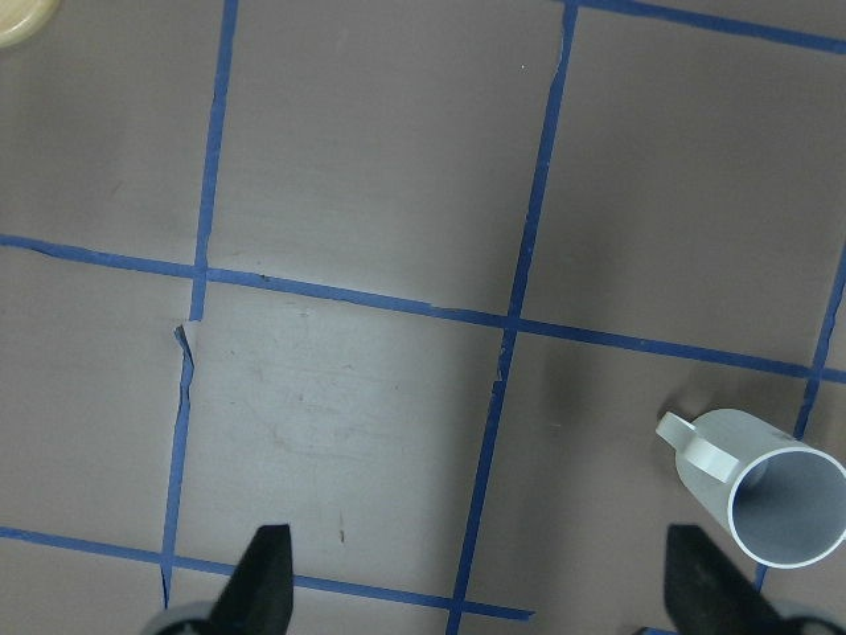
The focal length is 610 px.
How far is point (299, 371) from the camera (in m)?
0.477
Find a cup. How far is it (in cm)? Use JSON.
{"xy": [773, 490], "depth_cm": 46.1}
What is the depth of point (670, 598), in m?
0.142
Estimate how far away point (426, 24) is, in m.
0.441
